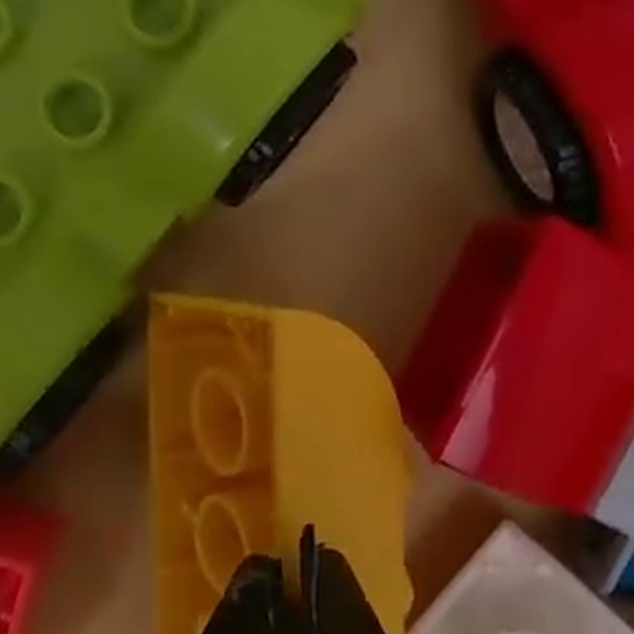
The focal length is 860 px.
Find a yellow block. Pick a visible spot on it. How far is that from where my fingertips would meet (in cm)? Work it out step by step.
Where the fingertips would meet: pixel (282, 604), depth ≈ 9.5 cm
Yellow block: pixel (331, 428), depth ≈ 9.7 cm
Ahead = object depth - fingertip depth = 9.7 - 9.5 = 0.2 cm
Right of the fingertips ≈ 0.5 cm
Down from the fingertips ≈ -1.9 cm
Straight-line distance = sqrt(ahead^2 + right^2 + down^2) = sqrt(0.2^2 + 0.5^2 + (-1.9)^2) = 2.0 cm
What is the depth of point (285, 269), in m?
0.133
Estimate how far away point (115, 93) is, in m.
0.112
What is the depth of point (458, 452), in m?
0.107
